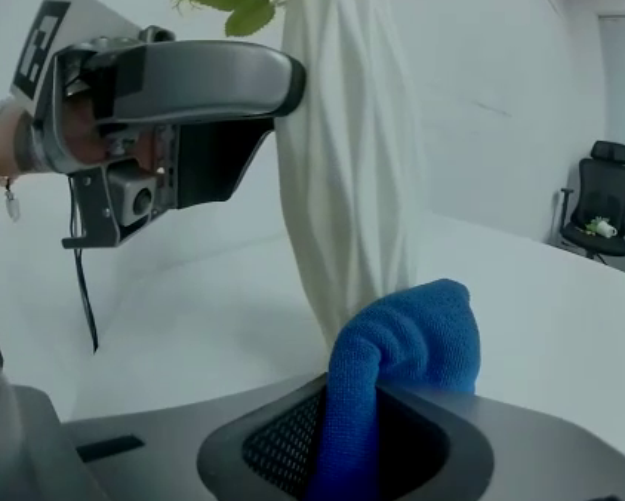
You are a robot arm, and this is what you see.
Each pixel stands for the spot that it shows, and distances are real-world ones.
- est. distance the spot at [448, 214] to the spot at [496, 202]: 13 inches
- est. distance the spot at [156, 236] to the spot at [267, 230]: 8 inches
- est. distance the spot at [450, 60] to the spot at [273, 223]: 26 inches
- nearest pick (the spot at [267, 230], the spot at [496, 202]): the spot at [267, 230]
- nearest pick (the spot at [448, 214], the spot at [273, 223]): the spot at [273, 223]
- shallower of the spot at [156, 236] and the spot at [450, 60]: the spot at [156, 236]
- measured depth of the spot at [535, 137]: 27 inches
